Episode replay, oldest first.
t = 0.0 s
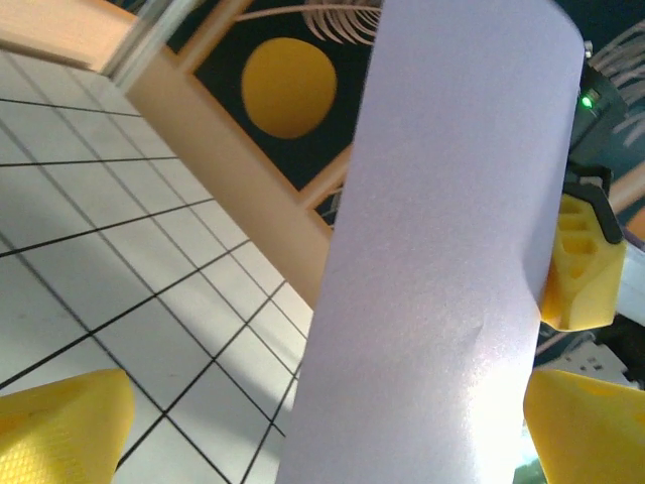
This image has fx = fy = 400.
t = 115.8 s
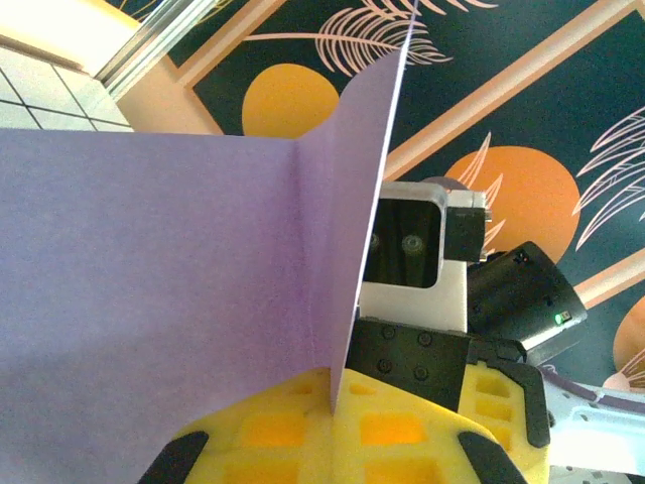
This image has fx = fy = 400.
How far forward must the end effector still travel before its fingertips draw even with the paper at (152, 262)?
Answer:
5.6 centimeters
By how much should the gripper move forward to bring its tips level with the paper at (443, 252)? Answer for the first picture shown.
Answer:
2.5 centimeters
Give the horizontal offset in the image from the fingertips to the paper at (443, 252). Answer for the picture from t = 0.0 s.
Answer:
right: 3.1 centimeters
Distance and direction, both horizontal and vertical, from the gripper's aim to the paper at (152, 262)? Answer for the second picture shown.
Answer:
left: 6.2 centimeters; up: 0.3 centimeters
